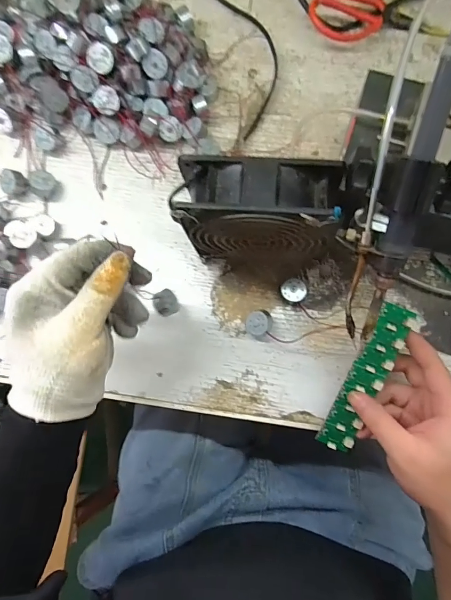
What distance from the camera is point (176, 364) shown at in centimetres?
36.4

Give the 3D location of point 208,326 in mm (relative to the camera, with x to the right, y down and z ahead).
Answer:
(-16, 28, 368)

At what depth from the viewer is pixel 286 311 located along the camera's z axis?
364 millimetres

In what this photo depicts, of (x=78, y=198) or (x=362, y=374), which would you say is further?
(x=78, y=198)

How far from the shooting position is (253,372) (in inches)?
13.93

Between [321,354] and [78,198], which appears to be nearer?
[321,354]

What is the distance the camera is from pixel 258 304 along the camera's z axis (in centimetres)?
36.8

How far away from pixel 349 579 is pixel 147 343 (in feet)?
1.030

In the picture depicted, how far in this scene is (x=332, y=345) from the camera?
35.0 cm

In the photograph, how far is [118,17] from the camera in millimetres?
404

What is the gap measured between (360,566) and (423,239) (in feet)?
1.155

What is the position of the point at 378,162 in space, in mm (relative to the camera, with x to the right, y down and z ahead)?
(97, -85, 236)

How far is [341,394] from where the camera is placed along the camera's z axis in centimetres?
31.4

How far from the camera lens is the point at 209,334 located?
36.6cm

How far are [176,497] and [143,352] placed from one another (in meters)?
0.179

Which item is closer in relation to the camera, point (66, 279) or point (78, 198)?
point (66, 279)

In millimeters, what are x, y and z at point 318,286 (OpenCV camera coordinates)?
(93, -12, 366)

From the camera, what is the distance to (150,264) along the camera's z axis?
0.378 m

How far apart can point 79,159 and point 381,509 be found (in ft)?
1.703

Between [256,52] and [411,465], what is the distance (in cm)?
43.2

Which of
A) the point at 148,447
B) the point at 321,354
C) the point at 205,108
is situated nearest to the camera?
the point at 321,354

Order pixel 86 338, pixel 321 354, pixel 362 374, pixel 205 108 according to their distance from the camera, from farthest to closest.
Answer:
pixel 205 108 > pixel 321 354 > pixel 362 374 > pixel 86 338

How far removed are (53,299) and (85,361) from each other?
0.048m
